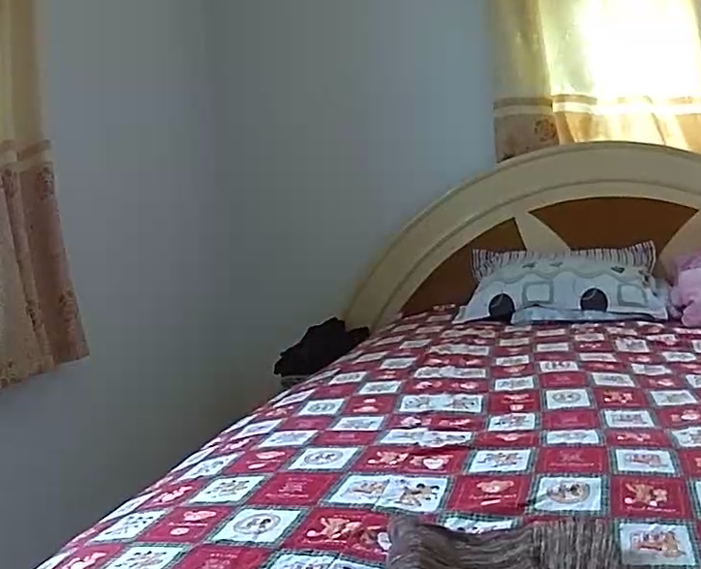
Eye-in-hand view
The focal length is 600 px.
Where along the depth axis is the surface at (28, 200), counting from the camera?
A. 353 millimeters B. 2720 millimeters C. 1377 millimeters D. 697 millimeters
C
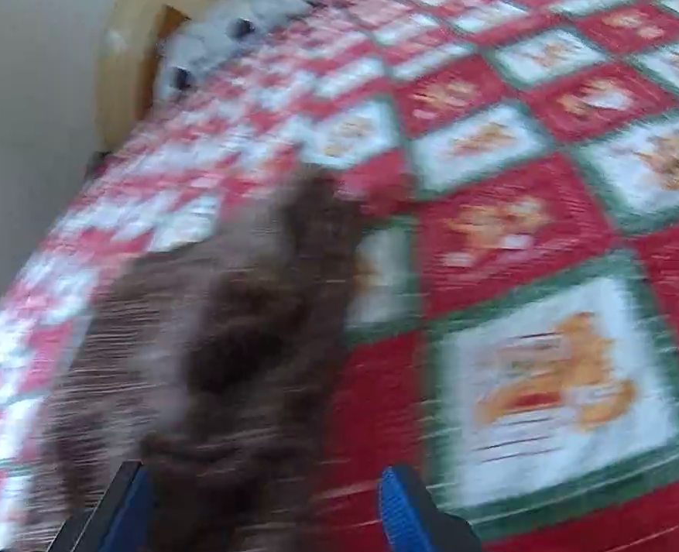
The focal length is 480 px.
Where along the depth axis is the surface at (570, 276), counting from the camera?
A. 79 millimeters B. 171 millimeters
B
